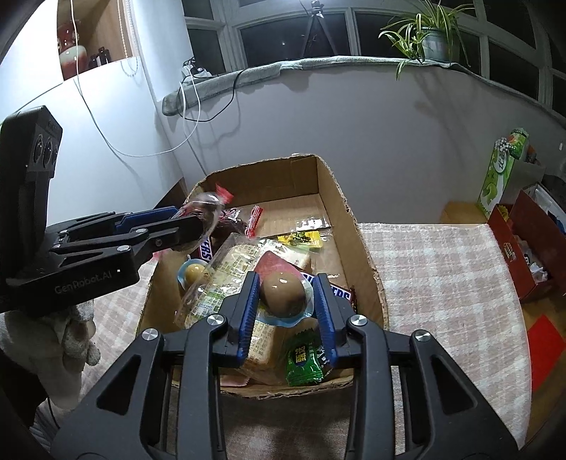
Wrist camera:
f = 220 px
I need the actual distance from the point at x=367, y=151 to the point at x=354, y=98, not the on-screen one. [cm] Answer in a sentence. A straight line from the point at x=367, y=151 to the point at x=354, y=98 would be 15.5 cm long.
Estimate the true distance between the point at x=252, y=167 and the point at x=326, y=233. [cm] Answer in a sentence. The 3D distance between the point at x=252, y=167 and the point at x=326, y=233 comes to 12.9 cm.
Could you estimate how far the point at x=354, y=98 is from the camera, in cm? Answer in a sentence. Along the camera's viewing axis, the point at x=354, y=98 is 46.5 cm out.
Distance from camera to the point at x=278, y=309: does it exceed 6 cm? yes
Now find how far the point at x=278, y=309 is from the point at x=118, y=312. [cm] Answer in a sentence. In the real scene, the point at x=118, y=312 and the point at x=278, y=309 are separated by 24.0 cm, point to point.
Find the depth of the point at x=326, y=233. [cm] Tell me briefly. The depth of the point at x=326, y=233 is 24.3 cm.
